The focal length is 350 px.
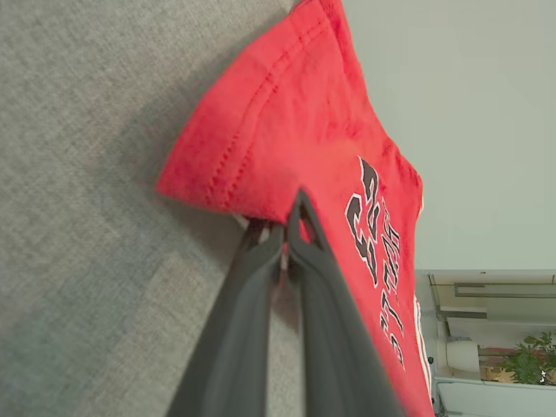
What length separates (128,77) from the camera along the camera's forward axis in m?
0.095

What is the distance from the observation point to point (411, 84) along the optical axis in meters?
0.598

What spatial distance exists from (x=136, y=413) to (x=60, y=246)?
0.055 m

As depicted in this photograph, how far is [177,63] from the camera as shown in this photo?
0.110 meters

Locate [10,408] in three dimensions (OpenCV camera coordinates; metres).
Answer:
(-0.060, 0.045, 0.076)

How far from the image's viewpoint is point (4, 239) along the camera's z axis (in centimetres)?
7.3

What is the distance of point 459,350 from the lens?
4090 millimetres

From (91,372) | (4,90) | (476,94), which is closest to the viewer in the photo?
(4,90)

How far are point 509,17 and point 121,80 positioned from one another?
588mm

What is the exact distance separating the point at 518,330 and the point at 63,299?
476.6 cm

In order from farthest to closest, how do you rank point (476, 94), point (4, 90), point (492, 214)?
point (492, 214), point (476, 94), point (4, 90)

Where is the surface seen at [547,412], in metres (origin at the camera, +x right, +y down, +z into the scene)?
(2.262, 1.717, 2.940)

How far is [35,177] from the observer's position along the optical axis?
3.02 inches

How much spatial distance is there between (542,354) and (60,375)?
16.154ft

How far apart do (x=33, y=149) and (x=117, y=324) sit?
5.1 cm

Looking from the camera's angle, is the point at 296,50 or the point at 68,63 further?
the point at 296,50

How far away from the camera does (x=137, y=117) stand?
9.8 centimetres

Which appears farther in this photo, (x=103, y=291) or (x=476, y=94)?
(x=476, y=94)

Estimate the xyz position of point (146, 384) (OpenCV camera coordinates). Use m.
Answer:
(-0.039, 0.052, 0.104)

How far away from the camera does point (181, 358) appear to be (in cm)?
11.4

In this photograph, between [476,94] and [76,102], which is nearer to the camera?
[76,102]

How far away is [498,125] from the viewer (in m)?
0.606

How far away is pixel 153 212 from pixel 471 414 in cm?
418.6
